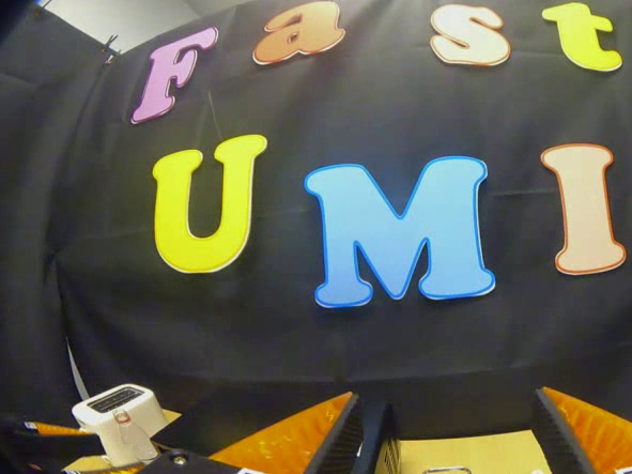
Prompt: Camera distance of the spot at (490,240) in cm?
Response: 55.6

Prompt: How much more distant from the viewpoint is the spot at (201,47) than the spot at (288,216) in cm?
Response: 14.5

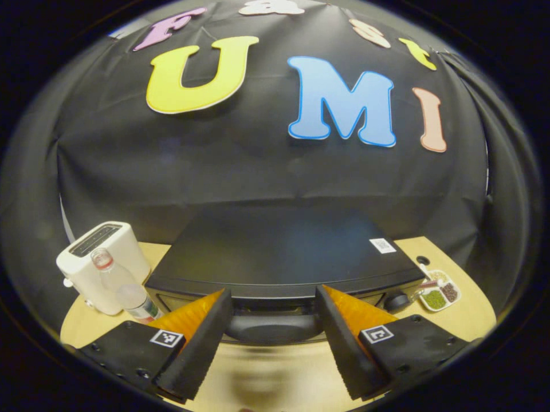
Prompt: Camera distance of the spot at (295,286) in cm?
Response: 16.9

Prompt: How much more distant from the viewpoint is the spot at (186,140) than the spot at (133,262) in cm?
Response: 8.3

